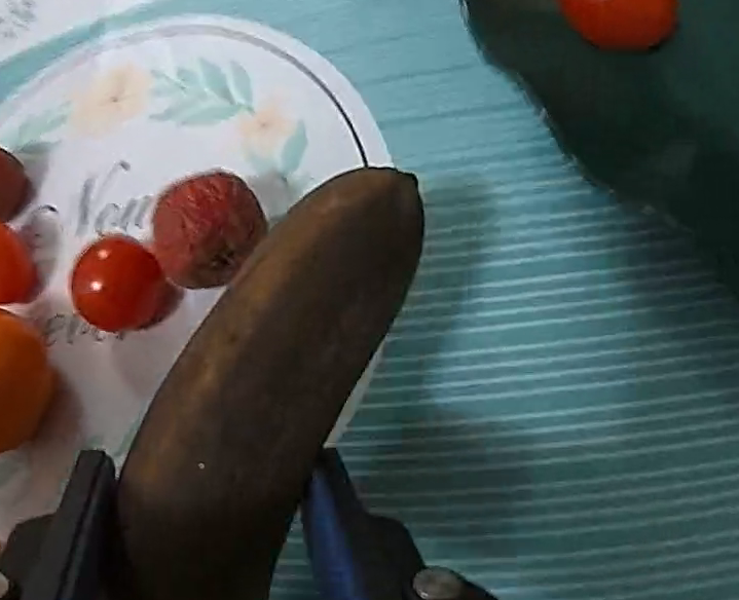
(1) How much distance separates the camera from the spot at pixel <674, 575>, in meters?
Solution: About 0.126 meters.
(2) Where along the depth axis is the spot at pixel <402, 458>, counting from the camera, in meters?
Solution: About 0.149 meters.
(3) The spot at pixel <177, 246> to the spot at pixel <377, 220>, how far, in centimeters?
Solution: About 6.6 centimeters.
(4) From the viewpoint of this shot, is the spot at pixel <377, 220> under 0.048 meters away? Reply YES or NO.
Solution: NO.
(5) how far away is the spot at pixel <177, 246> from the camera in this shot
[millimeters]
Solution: About 155 millimeters.
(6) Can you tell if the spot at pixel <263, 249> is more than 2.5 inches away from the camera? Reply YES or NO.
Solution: YES.
